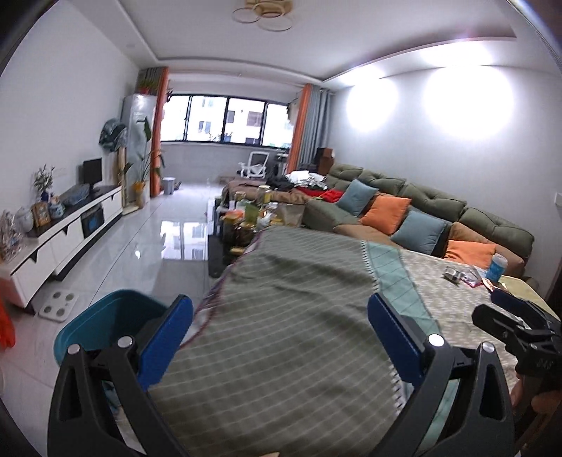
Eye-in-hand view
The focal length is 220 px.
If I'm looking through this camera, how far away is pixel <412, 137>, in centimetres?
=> Around 189.8 centimetres.
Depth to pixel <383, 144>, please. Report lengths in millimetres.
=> I'd say 2347 millimetres.
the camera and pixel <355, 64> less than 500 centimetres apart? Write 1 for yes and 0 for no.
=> 1
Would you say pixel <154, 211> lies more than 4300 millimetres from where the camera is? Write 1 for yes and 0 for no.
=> 0
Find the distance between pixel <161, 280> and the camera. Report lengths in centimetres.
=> Somewhere near 131.2 centimetres.
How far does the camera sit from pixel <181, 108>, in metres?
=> That's 3.741 metres.
